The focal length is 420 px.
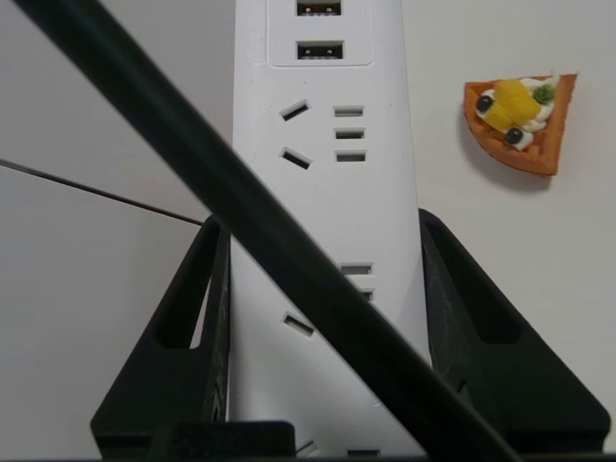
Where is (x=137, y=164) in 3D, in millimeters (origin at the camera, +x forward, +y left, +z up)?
(360, 149, 58)

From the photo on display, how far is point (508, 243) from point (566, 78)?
140 mm

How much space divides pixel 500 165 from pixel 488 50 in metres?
0.121

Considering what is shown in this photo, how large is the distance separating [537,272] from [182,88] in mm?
352

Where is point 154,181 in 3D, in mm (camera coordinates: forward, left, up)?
(371, 137, 45)

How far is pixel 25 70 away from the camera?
1.132 feet

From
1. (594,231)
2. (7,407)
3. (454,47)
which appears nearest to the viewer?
(7,407)

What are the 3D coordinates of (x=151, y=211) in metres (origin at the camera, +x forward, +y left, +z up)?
(0.370, 0.140, 0.017)

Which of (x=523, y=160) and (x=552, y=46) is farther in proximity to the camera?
(x=552, y=46)

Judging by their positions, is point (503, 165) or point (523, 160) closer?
point (523, 160)

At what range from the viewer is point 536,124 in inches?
13.37

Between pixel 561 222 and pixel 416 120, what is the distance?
0.175 m

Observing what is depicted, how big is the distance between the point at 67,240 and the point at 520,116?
371 mm

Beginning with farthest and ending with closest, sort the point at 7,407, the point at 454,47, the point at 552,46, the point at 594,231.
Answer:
the point at 454,47, the point at 552,46, the point at 594,231, the point at 7,407

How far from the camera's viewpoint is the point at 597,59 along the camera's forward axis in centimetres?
35.9

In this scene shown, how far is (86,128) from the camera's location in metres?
0.348

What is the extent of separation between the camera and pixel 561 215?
0.351m

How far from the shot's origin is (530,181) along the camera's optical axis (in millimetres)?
370

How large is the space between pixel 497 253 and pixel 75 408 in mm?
374

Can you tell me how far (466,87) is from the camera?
0.388m

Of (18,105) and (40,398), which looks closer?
(40,398)

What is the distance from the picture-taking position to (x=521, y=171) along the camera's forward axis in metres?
0.375

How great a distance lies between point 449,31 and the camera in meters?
0.450
